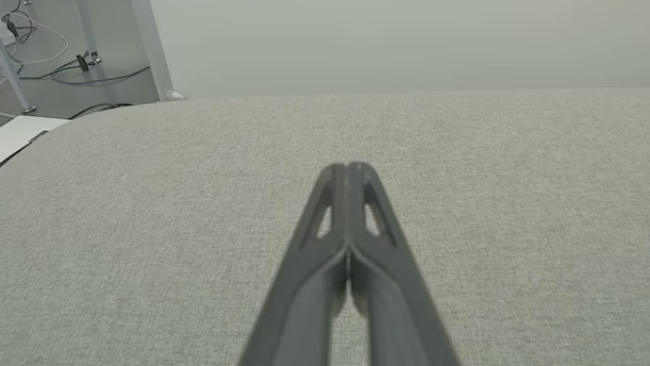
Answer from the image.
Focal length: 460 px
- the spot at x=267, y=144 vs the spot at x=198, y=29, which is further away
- the spot at x=198, y=29
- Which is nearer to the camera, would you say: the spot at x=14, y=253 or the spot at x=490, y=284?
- the spot at x=490, y=284
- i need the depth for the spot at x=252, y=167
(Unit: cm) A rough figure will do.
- 37 cm
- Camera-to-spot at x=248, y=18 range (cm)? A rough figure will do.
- 67 cm
